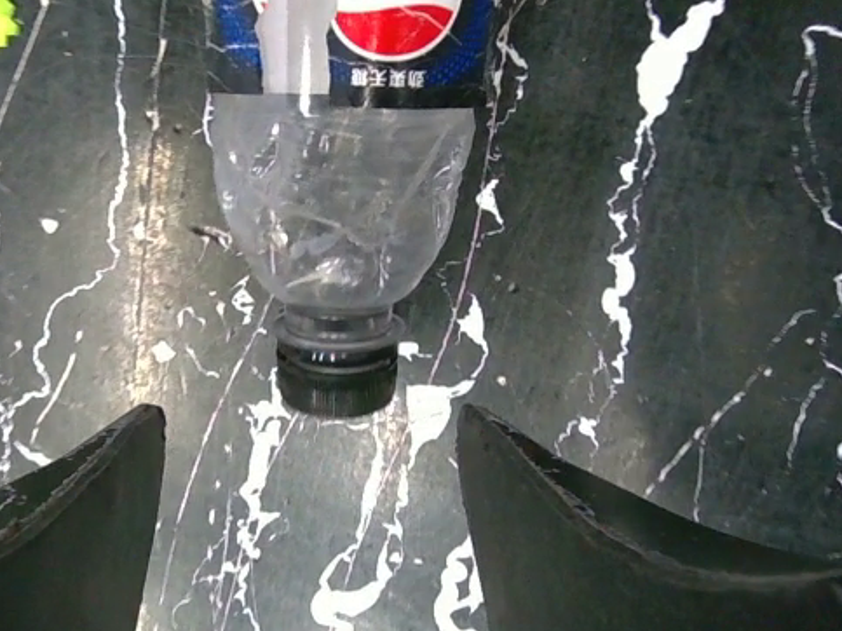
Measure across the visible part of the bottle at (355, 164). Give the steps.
Physical size ≈ 5.1 cm
Opposite edges: (215, 164), (464, 164)
Size in the image = 464 − 215 = 249 px
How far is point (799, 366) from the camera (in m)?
0.18
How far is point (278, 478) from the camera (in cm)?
21.3
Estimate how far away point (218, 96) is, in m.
0.13
